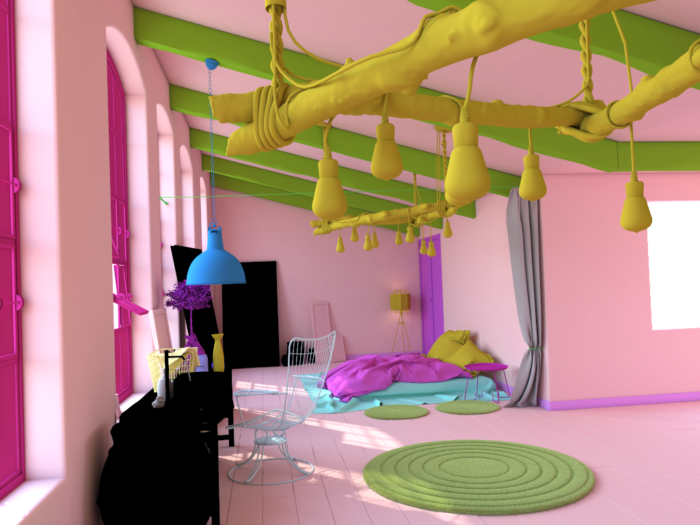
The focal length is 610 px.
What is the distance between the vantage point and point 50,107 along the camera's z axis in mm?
3171

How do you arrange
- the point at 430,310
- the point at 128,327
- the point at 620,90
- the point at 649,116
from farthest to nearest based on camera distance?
the point at 430,310 > the point at 128,327 > the point at 649,116 > the point at 620,90

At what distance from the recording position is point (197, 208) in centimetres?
1010

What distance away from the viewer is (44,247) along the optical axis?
10.3 feet

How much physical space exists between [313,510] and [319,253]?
8982 millimetres

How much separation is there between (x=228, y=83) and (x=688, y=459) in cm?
590

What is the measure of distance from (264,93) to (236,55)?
385cm

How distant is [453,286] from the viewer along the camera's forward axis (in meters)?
11.1

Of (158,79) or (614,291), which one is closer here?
(158,79)

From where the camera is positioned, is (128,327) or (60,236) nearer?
(60,236)

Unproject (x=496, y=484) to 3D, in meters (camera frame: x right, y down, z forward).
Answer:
(1.14, 1.67, 4.72)

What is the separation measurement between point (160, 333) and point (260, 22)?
2.94m

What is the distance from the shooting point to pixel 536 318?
761cm

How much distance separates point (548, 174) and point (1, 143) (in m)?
6.23

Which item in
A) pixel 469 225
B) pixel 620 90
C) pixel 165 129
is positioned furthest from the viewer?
pixel 469 225

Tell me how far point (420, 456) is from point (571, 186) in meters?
4.03

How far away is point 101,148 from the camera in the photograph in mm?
4038

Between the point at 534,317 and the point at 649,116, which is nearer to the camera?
the point at 649,116

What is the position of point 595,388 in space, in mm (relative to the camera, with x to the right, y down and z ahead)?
(3067, 1486, 7565)

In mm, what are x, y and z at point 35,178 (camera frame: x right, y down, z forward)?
(-1632, -475, 3151)

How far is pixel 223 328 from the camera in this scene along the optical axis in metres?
12.5

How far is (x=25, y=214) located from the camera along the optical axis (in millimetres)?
3138

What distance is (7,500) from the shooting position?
2.81m
